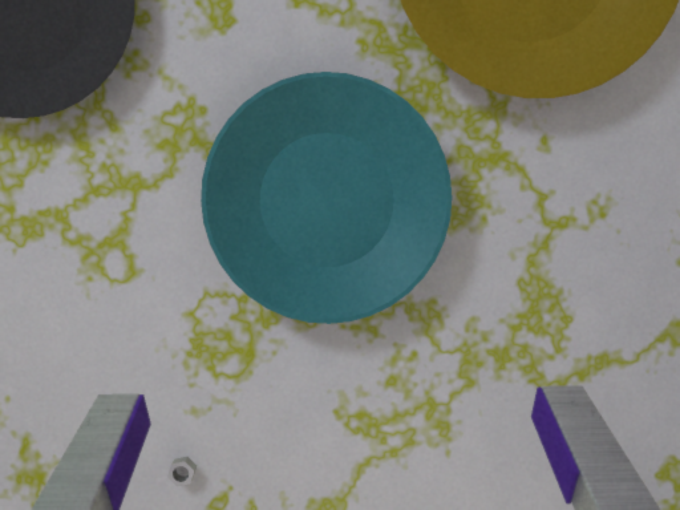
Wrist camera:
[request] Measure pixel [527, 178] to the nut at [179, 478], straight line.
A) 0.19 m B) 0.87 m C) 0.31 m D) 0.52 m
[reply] C)
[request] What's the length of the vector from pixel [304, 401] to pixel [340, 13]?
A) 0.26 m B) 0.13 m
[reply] A)
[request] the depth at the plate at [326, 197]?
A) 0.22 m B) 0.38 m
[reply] B)
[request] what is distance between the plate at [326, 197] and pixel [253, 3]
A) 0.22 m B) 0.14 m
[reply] B)
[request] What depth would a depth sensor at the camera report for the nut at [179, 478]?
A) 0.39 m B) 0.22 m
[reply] A)
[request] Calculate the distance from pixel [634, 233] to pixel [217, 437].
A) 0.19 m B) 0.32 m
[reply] B)
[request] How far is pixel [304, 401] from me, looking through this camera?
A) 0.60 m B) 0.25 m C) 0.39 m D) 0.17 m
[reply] C)
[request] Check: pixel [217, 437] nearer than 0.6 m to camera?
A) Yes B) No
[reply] A)
